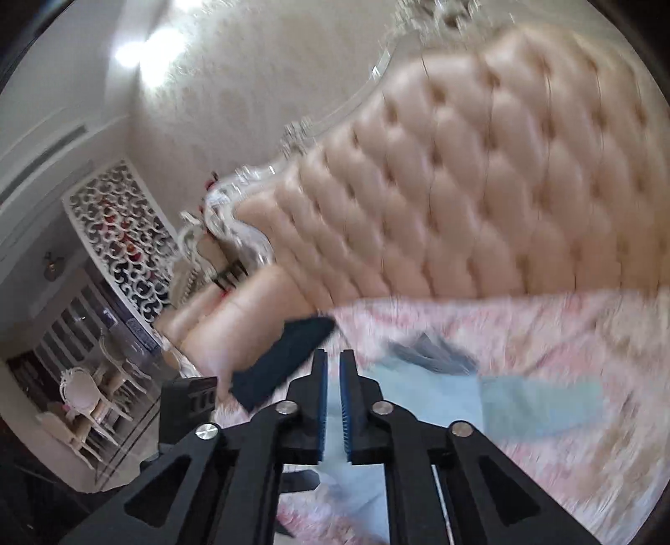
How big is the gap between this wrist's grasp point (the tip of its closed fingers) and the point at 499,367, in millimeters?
357

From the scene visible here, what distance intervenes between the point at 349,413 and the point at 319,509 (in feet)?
1.23

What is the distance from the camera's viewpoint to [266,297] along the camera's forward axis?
34.84 inches

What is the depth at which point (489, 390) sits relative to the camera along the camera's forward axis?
0.31 m

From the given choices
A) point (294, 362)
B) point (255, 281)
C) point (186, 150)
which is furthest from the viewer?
point (186, 150)

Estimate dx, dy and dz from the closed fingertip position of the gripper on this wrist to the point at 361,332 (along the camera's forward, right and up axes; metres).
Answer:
(0.523, 0.077, -0.077)

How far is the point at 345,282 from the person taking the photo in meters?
0.84

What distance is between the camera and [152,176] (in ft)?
5.51

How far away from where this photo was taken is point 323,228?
78.0cm

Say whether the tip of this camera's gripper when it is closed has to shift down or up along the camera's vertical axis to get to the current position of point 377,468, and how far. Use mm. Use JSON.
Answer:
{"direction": "down", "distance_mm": 237}

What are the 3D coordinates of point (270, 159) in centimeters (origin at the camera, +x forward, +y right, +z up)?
(100.1, -26.1, 56.1)

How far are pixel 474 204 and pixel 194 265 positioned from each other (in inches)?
62.17

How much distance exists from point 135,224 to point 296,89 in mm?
2084

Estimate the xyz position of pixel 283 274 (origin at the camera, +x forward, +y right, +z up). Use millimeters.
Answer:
(947, -176, 50)

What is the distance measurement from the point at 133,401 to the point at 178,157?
9.503 feet

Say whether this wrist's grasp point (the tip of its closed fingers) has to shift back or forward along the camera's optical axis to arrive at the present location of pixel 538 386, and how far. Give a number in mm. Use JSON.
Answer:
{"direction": "forward", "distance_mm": 134}

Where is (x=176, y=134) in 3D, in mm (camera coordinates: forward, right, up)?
(1210, -986, 981)

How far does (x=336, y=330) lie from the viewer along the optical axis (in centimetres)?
72.0

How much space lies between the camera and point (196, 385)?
0.22 m

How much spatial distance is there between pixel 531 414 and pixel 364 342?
42.1 cm

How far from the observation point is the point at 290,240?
0.89 meters

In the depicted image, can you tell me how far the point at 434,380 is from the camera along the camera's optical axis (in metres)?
0.40

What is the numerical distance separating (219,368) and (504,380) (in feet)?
2.50

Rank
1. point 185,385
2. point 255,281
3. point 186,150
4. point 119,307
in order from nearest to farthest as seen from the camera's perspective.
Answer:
point 185,385 < point 255,281 < point 186,150 < point 119,307

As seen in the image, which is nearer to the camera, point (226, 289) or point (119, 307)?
point (226, 289)

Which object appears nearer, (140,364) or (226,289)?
(226,289)

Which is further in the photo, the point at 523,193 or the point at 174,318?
the point at 174,318
